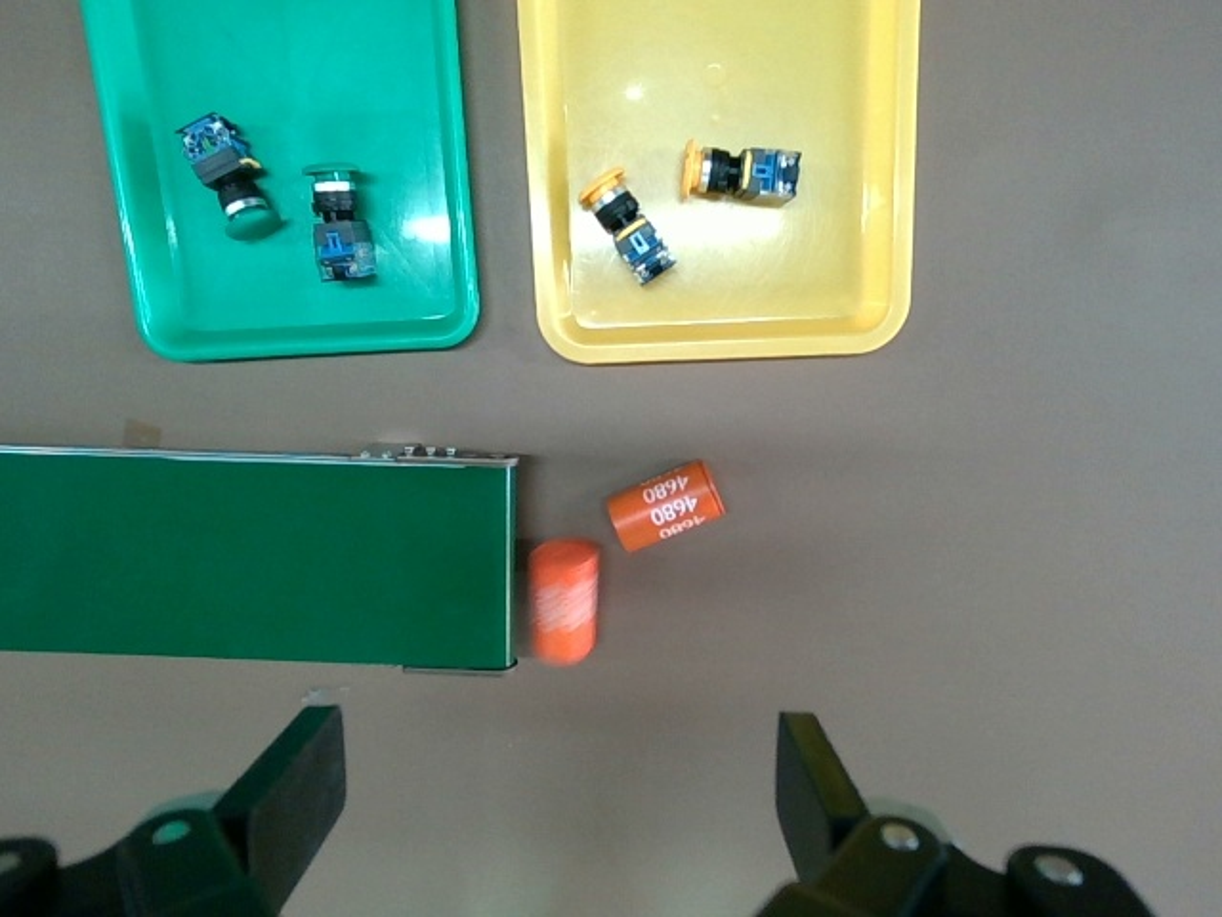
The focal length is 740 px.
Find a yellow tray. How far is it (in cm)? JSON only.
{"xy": [631, 77], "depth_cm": 51.8}
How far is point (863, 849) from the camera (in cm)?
10.2
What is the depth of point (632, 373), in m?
0.56
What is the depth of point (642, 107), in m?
0.52
